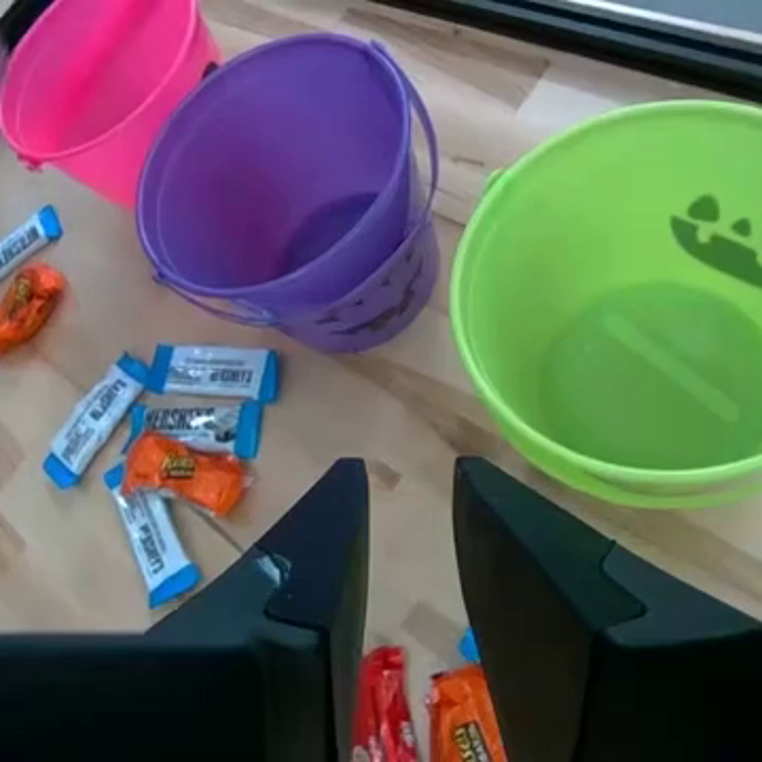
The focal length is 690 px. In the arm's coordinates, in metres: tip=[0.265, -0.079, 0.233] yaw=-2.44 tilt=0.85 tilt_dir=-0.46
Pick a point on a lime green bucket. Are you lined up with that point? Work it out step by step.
Lime green bucket: at (686, 265)
Where the gripper would land if lowered straight down: (599, 609)
Gap right in the picture ≈ 0.062 m
Gap up in the picture ≈ 0.151 m
Picture right, in the arm's axes = (cos(yaw), sin(yaw)) = (cos(-2.44), sin(-2.44)) = (-0.764, -0.645)
Picture up, in the arm's axes = (-sin(yaw), cos(yaw)) = (0.645, -0.764)
Move = gap right × picture right + gap up × picture up = 0.062 × (-0.764, -0.645) + 0.151 × (0.645, -0.764) = (0.050, -0.155) m
New position = tip + move = (0.265, -0.079) + (0.050, -0.155) = (0.315, -0.234) m
Distance to move = √(0.050² + (-0.155)²) = 0.163 m
Lined up (within 0.02 m)? 0.163 ≥ 0.02, so no
